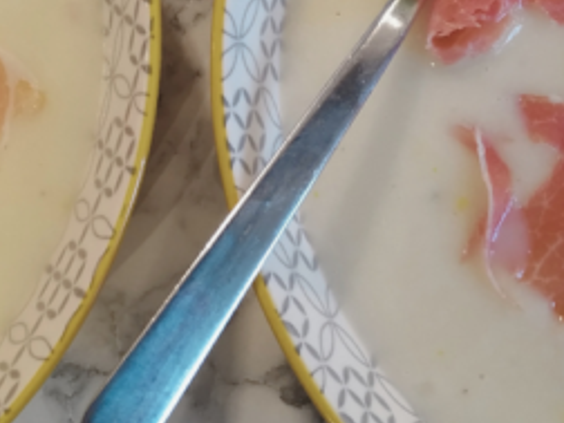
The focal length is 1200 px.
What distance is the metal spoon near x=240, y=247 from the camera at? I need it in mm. 247 mm
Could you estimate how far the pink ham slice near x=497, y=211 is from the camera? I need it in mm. 274 mm
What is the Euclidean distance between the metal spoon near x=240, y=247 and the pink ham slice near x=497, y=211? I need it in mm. 66 mm
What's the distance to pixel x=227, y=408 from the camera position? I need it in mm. 294 mm
